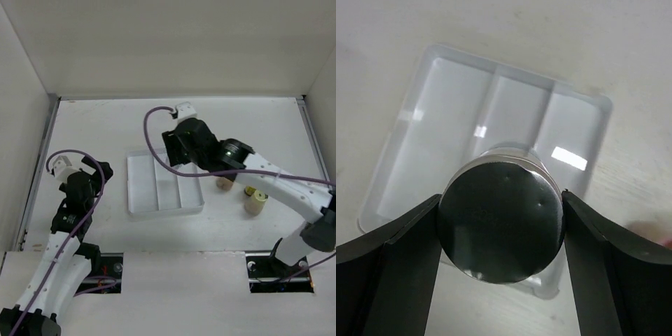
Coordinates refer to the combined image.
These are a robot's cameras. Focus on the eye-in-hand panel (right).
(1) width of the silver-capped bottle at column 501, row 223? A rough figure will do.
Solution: It measures about 56 mm.
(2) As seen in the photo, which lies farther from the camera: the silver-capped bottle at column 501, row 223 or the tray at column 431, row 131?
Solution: The farther one is the tray.
